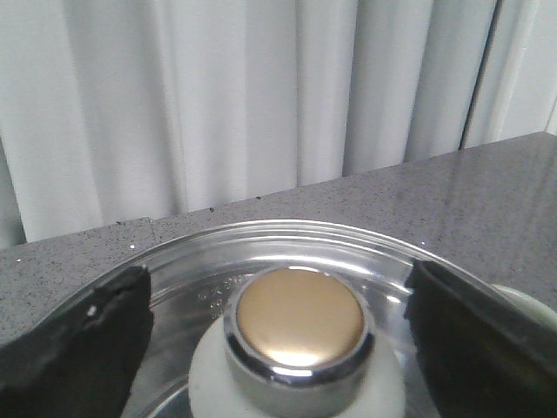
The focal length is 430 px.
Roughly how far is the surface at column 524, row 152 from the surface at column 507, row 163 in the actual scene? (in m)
approx. 0.058 meters
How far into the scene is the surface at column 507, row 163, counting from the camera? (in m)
approx. 0.672 meters
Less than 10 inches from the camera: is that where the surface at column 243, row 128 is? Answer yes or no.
no
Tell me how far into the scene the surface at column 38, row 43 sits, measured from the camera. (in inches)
approx. 14.9 inches
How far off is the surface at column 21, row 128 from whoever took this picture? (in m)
approx. 0.414 meters
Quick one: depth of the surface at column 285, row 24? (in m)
approx. 0.468 meters
